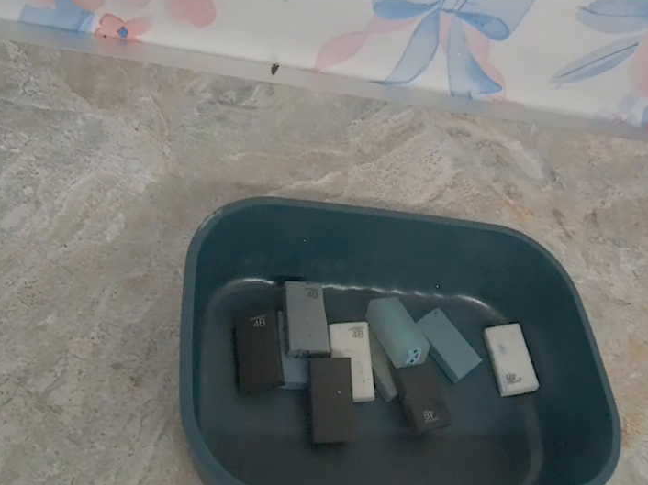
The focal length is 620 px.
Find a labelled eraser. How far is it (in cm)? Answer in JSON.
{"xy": [347, 333], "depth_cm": 38.0}
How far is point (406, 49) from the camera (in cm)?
55.2
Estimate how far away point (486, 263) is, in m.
0.423
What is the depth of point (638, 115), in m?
0.664
